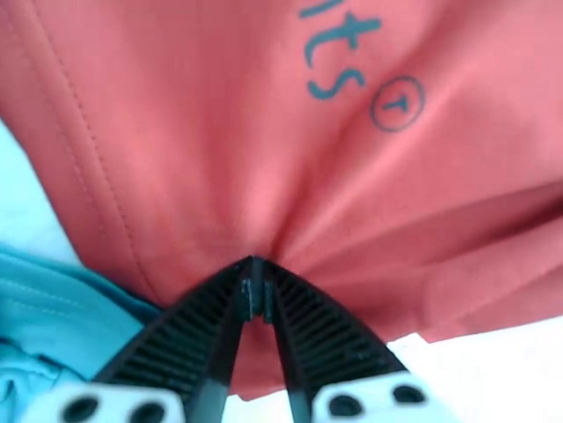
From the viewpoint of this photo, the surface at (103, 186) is 113mm away.
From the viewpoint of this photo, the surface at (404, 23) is 103mm away.
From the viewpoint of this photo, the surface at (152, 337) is 89mm away.
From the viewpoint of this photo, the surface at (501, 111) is 112mm away.
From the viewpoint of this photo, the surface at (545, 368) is 135mm away.
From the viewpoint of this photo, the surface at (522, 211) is 126mm away.
